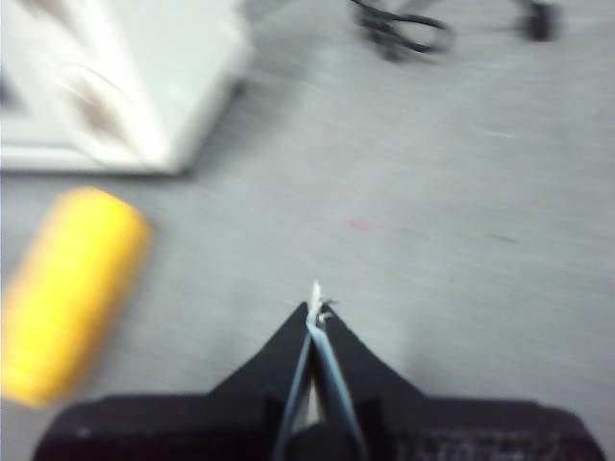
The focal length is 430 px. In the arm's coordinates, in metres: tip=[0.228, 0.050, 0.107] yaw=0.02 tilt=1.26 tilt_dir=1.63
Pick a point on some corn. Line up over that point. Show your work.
Corn: at (67, 293)
Spot straight below the gripper: (336, 448)
Offset right in the picture: about -0.138 m
Offset up in the picture: about 0.069 m
Picture right, in the arm's axes = (cos(yaw), sin(yaw)) = (cos(0.02), sin(0.02)) = (1.000, 0.020)
Picture up, in the arm's axes = (-sin(yaw), cos(yaw)) = (-0.020, 1.000)
Move = offset right * picture right + offset up * picture up = -0.138 * (1.000, 0.020) + 0.069 * (-0.020, 1.000) = (-0.139, 0.066) m
Goal = tip + move = (0.228, 0.050) + (-0.139, 0.066) = (0.089, 0.116) m
Distance to move = sqrt((-0.139)^2 + 0.066^2) = 0.154 m
Lined up before the move (within 0.02 m)? 0.154 >= 0.02, so no
